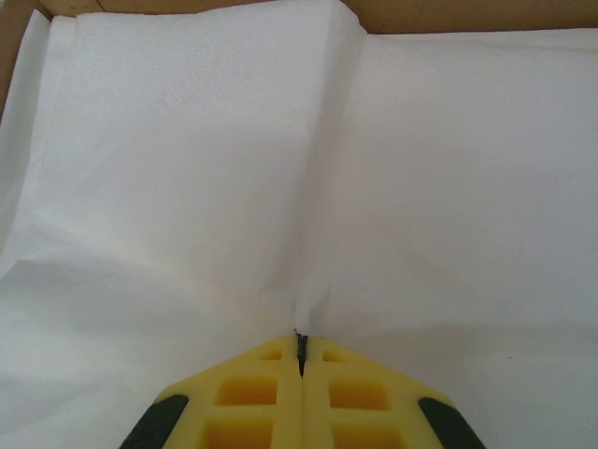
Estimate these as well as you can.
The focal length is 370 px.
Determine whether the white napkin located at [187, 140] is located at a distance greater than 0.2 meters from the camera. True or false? False.
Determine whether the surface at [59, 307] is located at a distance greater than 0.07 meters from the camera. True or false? True.
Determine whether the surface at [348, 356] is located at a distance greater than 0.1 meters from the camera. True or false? False.
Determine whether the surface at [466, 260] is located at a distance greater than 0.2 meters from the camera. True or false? False.
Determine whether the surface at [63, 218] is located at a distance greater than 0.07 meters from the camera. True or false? True.
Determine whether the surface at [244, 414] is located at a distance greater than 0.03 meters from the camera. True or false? True.
